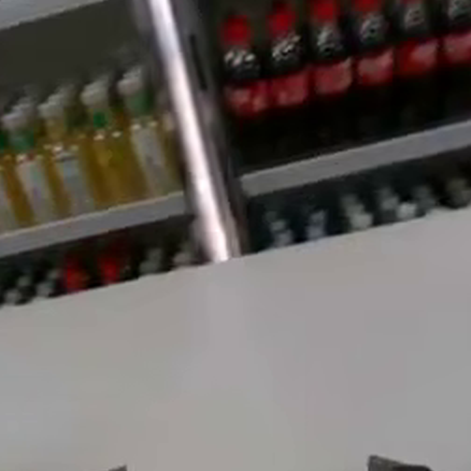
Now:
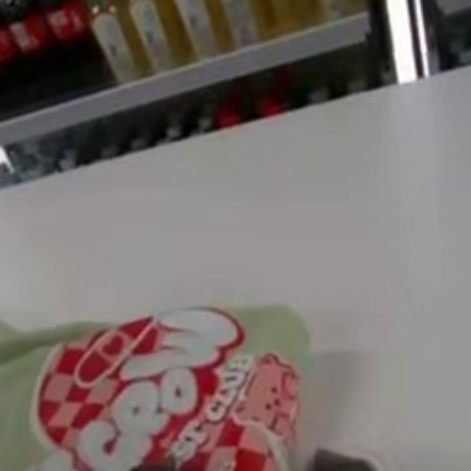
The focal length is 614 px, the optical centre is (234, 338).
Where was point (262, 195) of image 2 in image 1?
[30, 368]
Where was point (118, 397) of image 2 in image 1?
out of view
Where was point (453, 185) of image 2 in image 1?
[164, 367]
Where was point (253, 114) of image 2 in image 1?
[94, 269]
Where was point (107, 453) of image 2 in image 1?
out of view
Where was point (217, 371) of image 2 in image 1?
out of view
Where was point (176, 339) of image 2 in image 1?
out of view
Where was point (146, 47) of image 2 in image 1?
out of view
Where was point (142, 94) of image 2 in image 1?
out of view
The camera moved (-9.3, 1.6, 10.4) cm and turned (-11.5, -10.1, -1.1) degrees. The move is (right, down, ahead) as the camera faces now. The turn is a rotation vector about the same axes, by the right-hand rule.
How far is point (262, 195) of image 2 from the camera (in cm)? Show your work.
In image 1: (30, 368)
Lens distortion: small
Without the rotation = (30, 368) rotated by (11.5, 10.1, 1.1) degrees = (144, 242)
Shift in x = 144 - 262 = -118 px
Pixels from centre = 144 - 234 = -90 px
Depth = (focal length · move right - pixels from centre · move ahead) / shift = (614 · (-9.3) - (-90) · 10.4) / (-118) = (-5710.2 - (-936)) / (-118) = -4774.2 / (-118) = 40.5 cm
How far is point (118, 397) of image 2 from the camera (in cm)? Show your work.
In image 1: out of view, so can't triangulate
Estimated depth ≈ 24.2 cm
